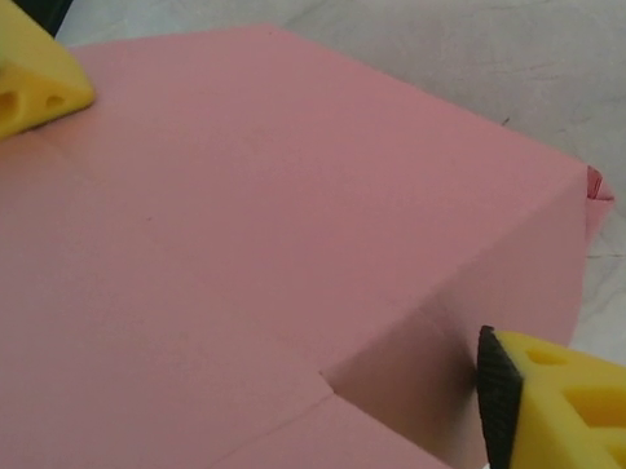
camera image wise should i go up or down to be aiming at the pink paper box at (241, 268)
Reply in plain English.
As shown by the wrist cam, the gripper reaches the pink paper box at (241, 268) in aim by moving up.
distance left right from fingers to the pink paper box at (241, 268)? Reply in plain English.
The arm's lateral step to align the jaws with the pink paper box at (241, 268) is 24 millimeters left.
